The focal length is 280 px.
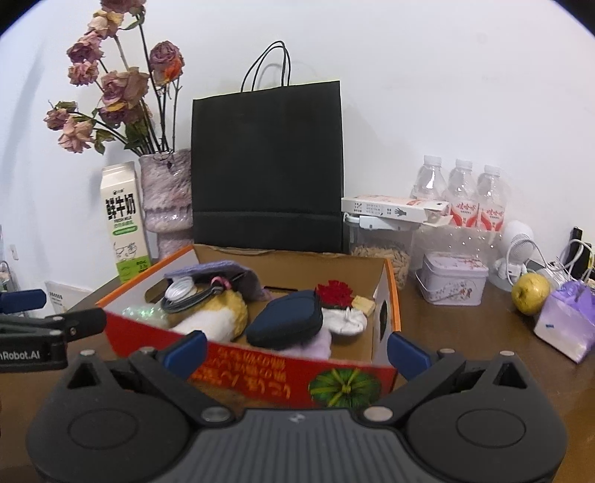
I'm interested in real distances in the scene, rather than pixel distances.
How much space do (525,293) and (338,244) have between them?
0.315 meters

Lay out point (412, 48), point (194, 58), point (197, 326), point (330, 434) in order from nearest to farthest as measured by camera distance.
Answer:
point (330, 434) → point (197, 326) → point (412, 48) → point (194, 58)

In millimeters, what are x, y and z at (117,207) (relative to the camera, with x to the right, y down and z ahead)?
(-333, -111, 422)

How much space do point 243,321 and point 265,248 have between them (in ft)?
0.508

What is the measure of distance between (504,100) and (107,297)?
731 mm

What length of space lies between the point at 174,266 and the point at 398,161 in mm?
425

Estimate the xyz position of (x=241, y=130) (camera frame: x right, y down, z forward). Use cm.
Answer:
(-8.7, -21.3, 38.4)

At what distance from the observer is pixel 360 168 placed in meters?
0.474

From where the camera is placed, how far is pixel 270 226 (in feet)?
1.395

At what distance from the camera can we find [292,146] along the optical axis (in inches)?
14.74

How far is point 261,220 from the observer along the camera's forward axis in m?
0.425

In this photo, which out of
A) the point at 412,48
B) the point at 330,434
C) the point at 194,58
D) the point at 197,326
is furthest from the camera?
the point at 194,58

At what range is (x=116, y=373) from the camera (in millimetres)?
71

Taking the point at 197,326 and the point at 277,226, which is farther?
the point at 277,226

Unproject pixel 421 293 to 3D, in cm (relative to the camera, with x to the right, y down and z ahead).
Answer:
(20.5, 4.3, 42.6)

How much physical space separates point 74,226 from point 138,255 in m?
0.480

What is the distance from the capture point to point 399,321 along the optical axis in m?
0.238

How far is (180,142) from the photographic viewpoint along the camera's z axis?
51.7cm

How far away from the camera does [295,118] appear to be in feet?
1.175

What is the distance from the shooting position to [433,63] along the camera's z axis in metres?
0.359

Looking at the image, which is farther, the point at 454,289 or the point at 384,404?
the point at 454,289

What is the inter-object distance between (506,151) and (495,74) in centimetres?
16.1

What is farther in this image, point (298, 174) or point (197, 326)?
point (298, 174)
